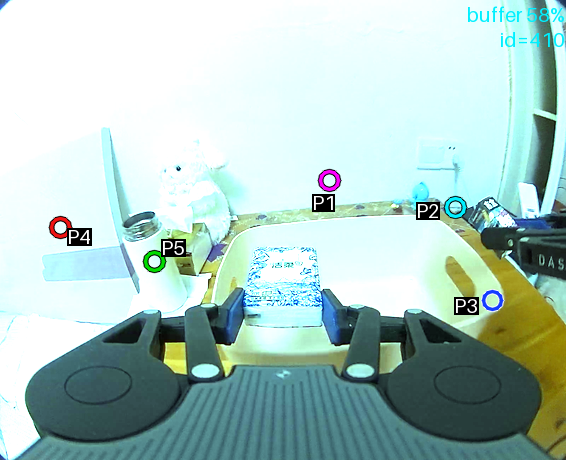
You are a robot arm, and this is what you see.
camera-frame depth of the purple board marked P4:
53.0 cm
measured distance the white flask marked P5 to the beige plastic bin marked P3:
42.1 cm
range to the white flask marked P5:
33.6 cm
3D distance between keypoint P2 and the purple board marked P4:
117.3 cm
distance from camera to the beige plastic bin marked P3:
20.6 cm
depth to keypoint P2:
71.0 cm
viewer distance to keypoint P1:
64.5 cm
